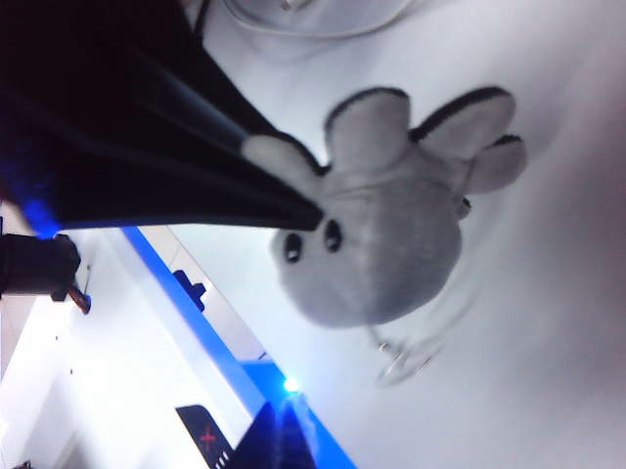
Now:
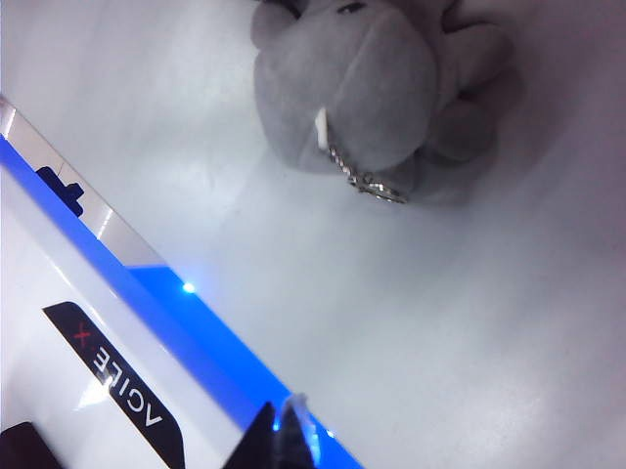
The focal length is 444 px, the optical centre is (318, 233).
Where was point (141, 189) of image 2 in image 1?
[268, 306]
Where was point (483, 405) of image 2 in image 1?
out of view
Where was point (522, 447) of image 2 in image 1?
out of view
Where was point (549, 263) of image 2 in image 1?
out of view
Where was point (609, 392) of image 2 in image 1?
out of view
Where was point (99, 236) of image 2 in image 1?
[226, 343]
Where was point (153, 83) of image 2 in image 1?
hidden
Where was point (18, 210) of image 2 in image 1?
[160, 313]
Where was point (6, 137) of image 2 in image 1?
[155, 248]
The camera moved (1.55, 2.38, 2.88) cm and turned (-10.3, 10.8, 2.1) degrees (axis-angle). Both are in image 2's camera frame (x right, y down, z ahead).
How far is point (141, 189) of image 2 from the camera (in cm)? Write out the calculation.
Same point in image 1: (268, 306)
Lens distortion: small
With the camera's turn undone = (268, 306) rotated by (10.3, -10.8, -2.1) degrees = (183, 230)
Shift in x = 183 - 141 = 42 px
Pixels from centre = 183 - 318 = -135 px
Depth = (focal length × move right - pixels from centre × move ahead) / shift = (444 × 1.55 - (-135) × 2.88) / 42 = (688.2 - (-388.8)) / 42 = 1077 / 42 = 25.6 cm
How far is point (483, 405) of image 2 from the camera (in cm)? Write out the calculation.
Same point in image 1: out of view, so can't triangulate
Depth by eye ≈ 17.5 cm
